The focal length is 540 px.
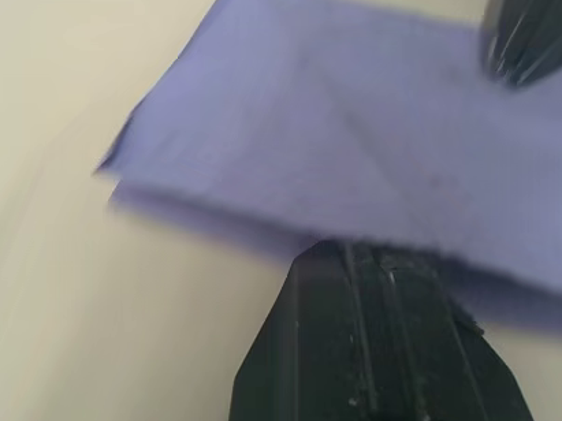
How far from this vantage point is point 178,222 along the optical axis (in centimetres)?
9.5

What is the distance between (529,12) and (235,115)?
0.061 m

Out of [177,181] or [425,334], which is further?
[177,181]

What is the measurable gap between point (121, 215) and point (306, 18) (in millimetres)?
60

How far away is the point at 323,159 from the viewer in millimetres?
98

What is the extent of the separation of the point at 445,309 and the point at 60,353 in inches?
2.43

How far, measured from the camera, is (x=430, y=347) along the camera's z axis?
60mm

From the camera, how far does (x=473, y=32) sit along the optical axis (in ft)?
0.387

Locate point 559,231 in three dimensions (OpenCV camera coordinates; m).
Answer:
(0.048, 0.004, 0.090)

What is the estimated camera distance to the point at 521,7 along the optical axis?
0.103 metres

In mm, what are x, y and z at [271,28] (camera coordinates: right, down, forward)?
(-2, -40, 118)

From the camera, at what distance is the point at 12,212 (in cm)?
10.2

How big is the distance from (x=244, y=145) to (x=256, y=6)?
0.042m

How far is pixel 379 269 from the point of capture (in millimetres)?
71

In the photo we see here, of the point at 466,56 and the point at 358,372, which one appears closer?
the point at 358,372

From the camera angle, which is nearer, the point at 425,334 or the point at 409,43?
the point at 425,334

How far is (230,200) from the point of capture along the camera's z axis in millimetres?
92

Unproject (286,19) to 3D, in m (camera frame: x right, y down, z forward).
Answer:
(0.001, -0.042, 0.120)

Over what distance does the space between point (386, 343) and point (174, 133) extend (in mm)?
58

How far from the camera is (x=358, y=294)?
0.219ft

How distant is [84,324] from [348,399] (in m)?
0.053
